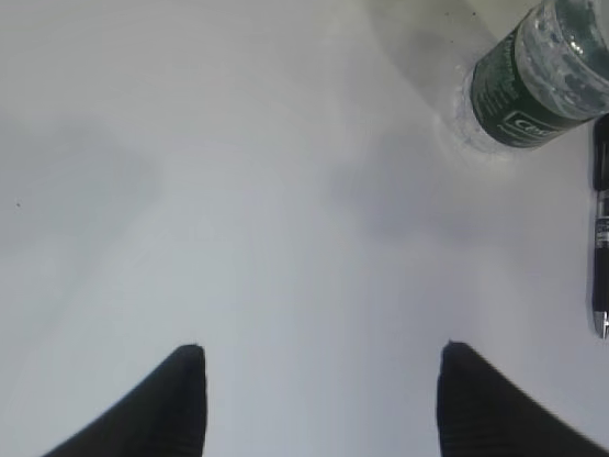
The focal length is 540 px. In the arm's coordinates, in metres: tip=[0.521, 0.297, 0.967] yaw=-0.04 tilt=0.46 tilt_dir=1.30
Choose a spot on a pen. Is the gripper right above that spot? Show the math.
Pen: pixel (606, 219)
Going straight down, the gripper lands at: (279, 323)
Offset right in the picture: about 0.197 m
Offset up in the picture: about 0.064 m
Picture right, in the arm's axes = (cos(yaw), sin(yaw)) = (cos(-0.04), sin(-0.04)) = (0.999, -0.040)
Picture up, in the arm's axes = (-sin(yaw), cos(yaw)) = (0.040, 0.999)
Move = offset right * picture right + offset up * picture up = 0.197 * (0.999, -0.040) + 0.064 * (0.040, 0.999) = (0.199, 0.056) m
New position = tip + move = (0.521, 0.297) + (0.199, 0.056) = (0.720, 0.353) m
Distance to move = sqrt(0.199^2 + 0.056^2) = 0.207 m
Lined up (within 0.02 m)? 0.207 >= 0.02, so no
